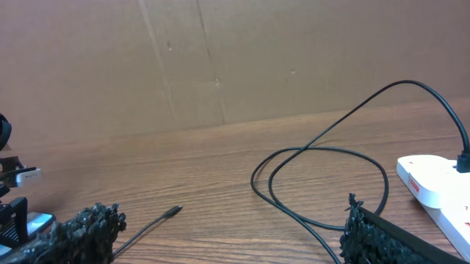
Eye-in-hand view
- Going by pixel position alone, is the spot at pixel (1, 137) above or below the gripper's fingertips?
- above
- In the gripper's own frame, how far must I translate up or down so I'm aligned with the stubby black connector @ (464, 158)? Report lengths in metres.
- 0.067 meters down
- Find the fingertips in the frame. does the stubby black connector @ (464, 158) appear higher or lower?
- higher
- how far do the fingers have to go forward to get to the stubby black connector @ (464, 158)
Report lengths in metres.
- 0.160 meters
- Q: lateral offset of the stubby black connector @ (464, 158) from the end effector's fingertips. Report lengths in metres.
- 0.260 meters right
